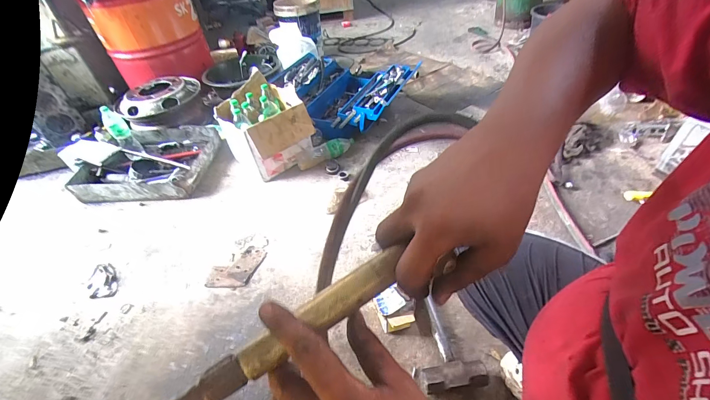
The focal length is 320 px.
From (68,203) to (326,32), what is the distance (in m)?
1.58

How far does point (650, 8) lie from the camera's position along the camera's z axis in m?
0.28

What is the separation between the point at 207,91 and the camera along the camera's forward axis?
172.5cm

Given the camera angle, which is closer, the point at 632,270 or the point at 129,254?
the point at 632,270

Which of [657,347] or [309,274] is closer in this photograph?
[657,347]

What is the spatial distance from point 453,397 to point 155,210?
3.953 ft

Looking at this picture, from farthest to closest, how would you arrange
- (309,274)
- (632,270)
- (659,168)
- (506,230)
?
(659,168) → (309,274) → (632,270) → (506,230)

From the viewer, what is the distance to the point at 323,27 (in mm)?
1914

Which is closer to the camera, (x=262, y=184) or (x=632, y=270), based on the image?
(x=632, y=270)

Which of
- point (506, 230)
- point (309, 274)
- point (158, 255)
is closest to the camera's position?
point (506, 230)

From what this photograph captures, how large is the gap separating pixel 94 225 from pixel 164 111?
55.9cm

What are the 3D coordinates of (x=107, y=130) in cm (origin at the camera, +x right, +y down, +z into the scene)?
(-106.2, -29.6, 137.5)

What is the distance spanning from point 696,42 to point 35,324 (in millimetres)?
1499

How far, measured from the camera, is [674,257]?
0.764ft

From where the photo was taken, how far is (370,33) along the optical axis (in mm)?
2183

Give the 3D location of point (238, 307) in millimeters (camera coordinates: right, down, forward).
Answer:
(-343, 316, 940)

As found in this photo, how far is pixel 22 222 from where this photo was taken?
4.248 feet

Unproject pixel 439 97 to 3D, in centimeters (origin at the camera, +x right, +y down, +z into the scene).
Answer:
(46.3, -55.9, 175.0)

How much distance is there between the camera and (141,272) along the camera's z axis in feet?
3.44

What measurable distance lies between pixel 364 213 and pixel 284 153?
0.42m

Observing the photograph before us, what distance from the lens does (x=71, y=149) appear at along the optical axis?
54.91 inches

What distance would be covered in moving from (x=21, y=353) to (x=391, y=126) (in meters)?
1.50

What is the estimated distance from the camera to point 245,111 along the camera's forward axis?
1.22 metres
